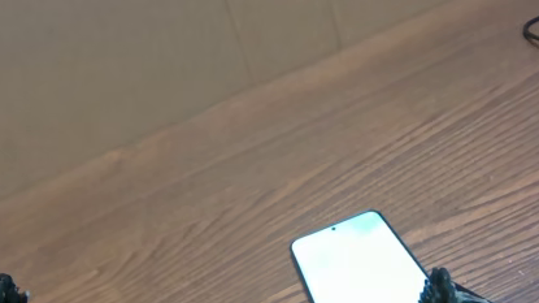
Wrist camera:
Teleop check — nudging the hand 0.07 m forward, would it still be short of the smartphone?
yes
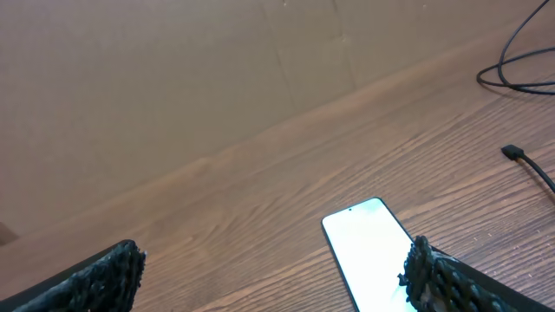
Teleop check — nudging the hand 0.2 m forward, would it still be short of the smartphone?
no
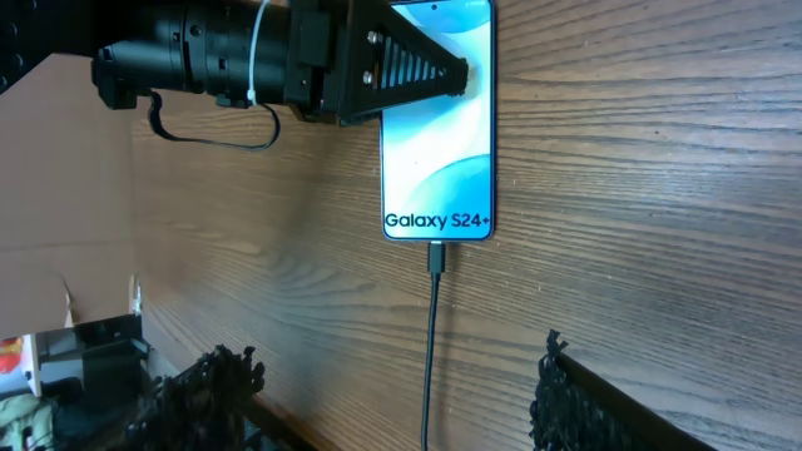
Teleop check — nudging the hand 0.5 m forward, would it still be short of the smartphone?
no
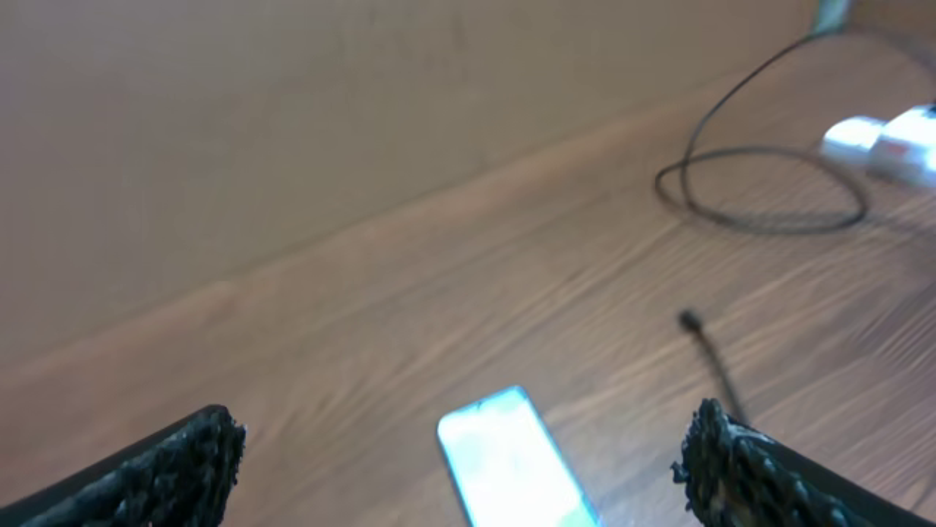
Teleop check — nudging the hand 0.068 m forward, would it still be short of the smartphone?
yes
